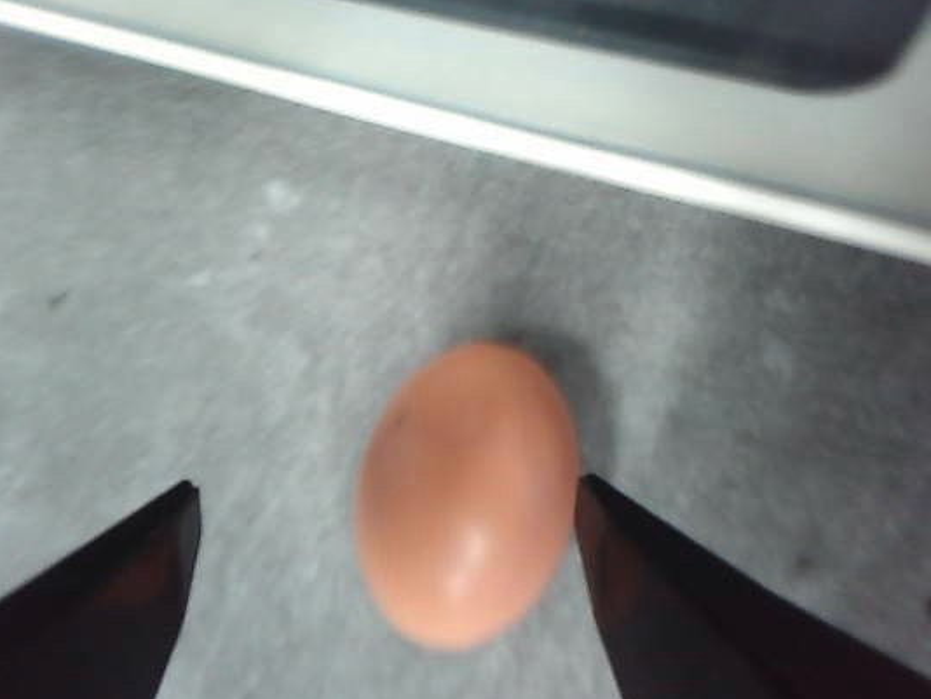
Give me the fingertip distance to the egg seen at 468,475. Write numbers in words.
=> One inch.
